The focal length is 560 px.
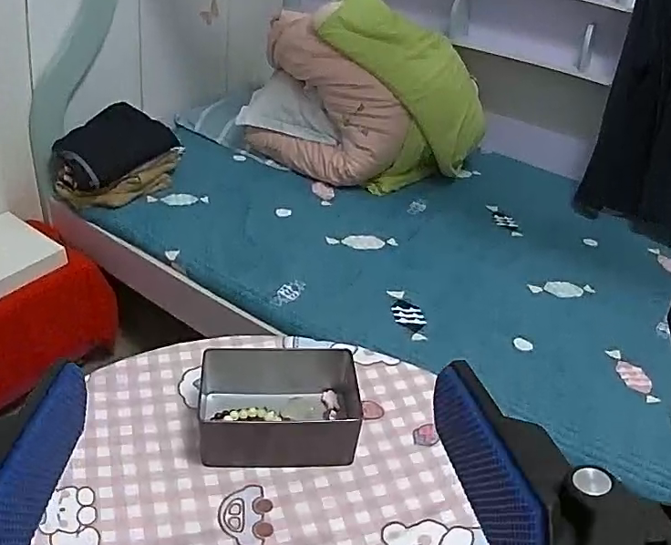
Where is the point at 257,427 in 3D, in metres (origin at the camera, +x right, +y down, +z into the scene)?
(-0.063, 0.133, 0.460)

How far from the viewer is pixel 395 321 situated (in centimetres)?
112.9

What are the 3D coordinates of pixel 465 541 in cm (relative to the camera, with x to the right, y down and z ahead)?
(12.0, 23.7, 44.4)

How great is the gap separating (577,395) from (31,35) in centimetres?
155.1

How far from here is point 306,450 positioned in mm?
487

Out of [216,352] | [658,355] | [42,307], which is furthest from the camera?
[42,307]

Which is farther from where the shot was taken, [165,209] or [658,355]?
[165,209]

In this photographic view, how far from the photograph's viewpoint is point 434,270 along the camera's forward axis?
4.245ft

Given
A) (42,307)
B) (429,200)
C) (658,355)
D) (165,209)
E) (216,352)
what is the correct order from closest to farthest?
(216,352), (658,355), (42,307), (165,209), (429,200)

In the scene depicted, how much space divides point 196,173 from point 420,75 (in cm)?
70.8

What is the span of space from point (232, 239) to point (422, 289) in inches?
18.10

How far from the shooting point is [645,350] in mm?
1082

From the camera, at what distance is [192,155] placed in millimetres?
1681

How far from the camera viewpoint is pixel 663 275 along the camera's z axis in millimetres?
1325

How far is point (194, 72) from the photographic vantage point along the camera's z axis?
70.82 inches

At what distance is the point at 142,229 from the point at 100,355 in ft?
1.40

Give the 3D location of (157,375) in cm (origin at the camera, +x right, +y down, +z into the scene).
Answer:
(-18.7, 11.3, 57.1)

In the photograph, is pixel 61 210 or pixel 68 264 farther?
pixel 61 210

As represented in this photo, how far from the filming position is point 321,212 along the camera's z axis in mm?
1461

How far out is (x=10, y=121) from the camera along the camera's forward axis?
1293 millimetres

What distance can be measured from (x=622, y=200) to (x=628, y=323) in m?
0.52

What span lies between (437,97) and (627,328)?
814mm

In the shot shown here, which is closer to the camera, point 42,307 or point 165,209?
point 42,307
